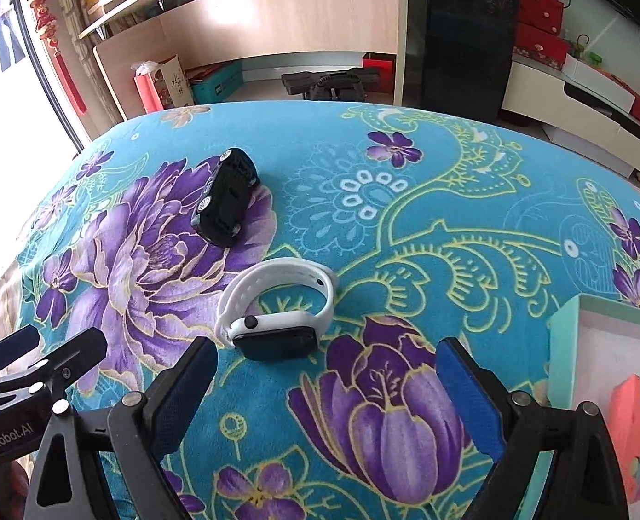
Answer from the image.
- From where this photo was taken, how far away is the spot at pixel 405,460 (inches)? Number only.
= 4.0
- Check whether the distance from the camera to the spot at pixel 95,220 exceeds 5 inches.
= yes
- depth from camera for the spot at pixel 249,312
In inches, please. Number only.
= 5.7
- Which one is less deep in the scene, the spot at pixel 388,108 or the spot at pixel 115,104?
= spot at pixel 388,108
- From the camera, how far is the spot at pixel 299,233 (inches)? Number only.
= 6.8
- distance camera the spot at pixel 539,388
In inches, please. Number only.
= 4.2
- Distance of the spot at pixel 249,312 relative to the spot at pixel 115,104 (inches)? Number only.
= 57.0
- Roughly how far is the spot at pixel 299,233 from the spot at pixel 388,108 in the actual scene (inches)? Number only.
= 6.6
